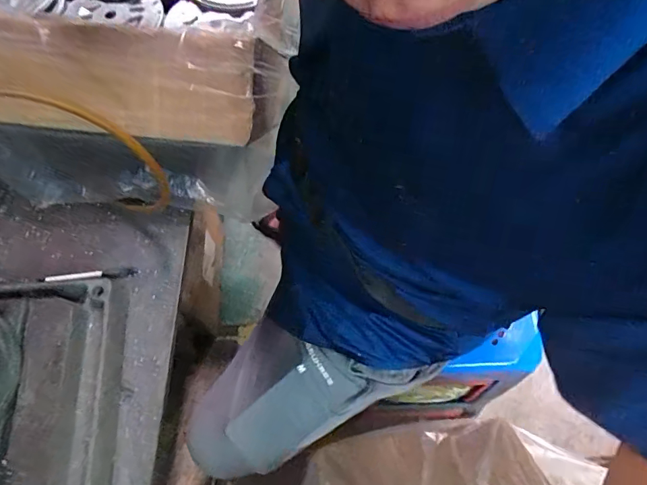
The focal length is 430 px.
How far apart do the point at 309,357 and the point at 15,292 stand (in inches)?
15.24

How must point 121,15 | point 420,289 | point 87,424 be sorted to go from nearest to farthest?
point 420,289 → point 87,424 → point 121,15

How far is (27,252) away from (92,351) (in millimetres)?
213

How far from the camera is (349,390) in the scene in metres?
0.485

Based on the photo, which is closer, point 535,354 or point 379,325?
point 379,325

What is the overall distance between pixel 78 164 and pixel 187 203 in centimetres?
15.9

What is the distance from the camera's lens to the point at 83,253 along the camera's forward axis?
0.627 m

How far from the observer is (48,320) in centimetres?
51.7

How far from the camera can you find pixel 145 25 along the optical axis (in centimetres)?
59.6

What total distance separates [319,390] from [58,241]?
0.446 metres

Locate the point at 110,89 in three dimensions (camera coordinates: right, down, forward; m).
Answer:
(-0.256, -0.181, 0.522)

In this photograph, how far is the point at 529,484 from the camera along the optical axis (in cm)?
43.0

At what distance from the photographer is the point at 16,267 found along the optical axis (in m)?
0.610

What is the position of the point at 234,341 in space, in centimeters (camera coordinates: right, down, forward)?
(-24.0, 26.7, 113.5)

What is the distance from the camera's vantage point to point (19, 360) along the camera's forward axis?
48.9 centimetres

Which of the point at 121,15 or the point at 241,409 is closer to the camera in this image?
the point at 241,409

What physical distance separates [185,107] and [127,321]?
29.5 centimetres

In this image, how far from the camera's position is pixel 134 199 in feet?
2.058

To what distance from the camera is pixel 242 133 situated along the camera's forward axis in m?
0.556

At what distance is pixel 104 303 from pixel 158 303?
0.071m

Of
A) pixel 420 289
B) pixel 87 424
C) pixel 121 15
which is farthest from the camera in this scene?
pixel 121 15

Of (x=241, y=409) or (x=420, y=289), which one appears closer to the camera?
(x=420, y=289)

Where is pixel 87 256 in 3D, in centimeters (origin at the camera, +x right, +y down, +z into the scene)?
(-35.0, 2.2, 62.8)
